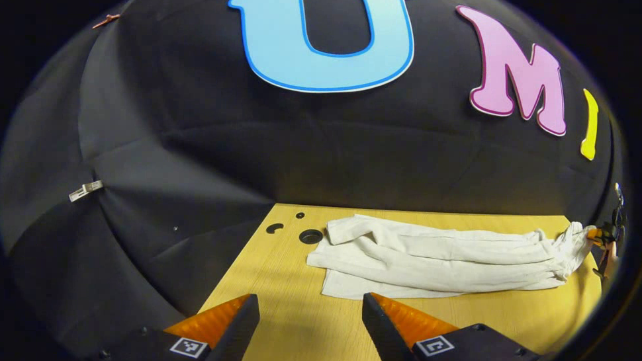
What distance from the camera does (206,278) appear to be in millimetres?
530

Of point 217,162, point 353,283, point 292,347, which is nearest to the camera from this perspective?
point 292,347

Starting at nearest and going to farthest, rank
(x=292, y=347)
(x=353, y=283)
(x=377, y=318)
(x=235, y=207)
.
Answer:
(x=377, y=318), (x=292, y=347), (x=353, y=283), (x=235, y=207)

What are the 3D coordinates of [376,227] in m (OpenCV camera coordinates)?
(0.114, 0.106, 0.413)

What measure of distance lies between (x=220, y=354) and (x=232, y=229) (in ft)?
1.842

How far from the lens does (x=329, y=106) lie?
0.358m

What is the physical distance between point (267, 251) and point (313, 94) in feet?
1.209

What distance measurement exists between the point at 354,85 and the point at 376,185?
258 millimetres

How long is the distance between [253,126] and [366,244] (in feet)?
1.170

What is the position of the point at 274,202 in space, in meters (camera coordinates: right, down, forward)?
(-0.130, 0.069, 0.575)

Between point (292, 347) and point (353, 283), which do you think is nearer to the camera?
point (292, 347)

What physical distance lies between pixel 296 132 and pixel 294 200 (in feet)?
0.748

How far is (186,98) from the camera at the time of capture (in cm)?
36.4

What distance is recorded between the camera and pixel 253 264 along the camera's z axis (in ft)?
1.249

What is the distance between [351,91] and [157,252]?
66.3 centimetres

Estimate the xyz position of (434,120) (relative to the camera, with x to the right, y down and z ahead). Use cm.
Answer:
(20.7, -13.1, 33.6)

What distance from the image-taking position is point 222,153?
0.453 m

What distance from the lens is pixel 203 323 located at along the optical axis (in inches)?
2.98

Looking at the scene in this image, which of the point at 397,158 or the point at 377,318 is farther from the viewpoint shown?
the point at 397,158

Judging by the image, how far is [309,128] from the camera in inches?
15.50

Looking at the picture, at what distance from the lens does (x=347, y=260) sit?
0.382 m

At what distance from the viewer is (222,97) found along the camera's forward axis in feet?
1.193

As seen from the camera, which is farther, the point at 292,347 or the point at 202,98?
the point at 202,98
